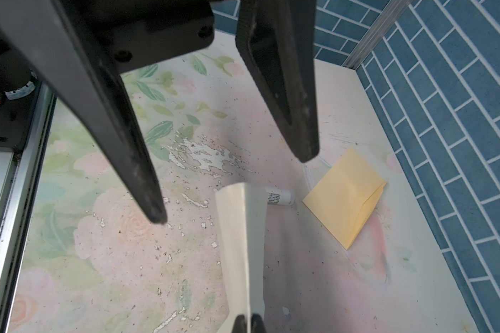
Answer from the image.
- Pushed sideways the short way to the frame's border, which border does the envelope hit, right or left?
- right
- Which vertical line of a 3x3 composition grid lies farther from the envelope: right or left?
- left
